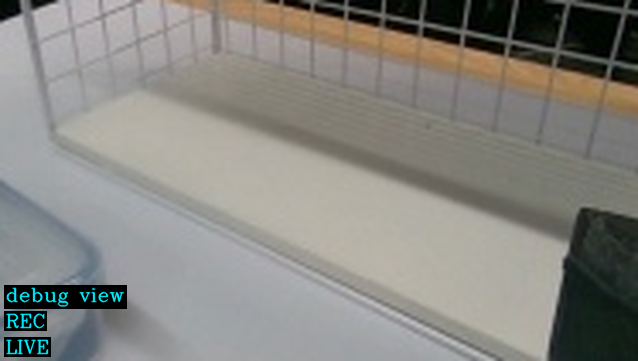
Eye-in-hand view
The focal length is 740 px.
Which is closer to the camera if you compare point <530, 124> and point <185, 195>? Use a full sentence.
Between point <530, 124> and point <185, 195>, the one closer to the camera is point <185, 195>.
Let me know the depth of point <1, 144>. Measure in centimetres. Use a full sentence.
The camera's distance to point <1, 144> comes out to 45.5 cm.
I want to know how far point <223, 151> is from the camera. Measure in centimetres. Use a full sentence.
Looking through the camera, point <223, 151> is about 42.1 cm away.
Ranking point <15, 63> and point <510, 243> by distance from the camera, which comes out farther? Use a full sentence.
Checking point <15, 63> against point <510, 243>, the farther from the camera turns out to be point <15, 63>.
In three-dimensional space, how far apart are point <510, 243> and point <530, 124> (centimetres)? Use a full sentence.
Point <510, 243> and point <530, 124> are 12.7 cm apart.
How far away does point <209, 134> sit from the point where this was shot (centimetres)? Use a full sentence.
The estimated depth of point <209, 134> from the camera is 43.9 cm.
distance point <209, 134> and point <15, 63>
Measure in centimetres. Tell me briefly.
Straight-line distance, point <209, 134> to point <15, 63>: 23.5 cm.
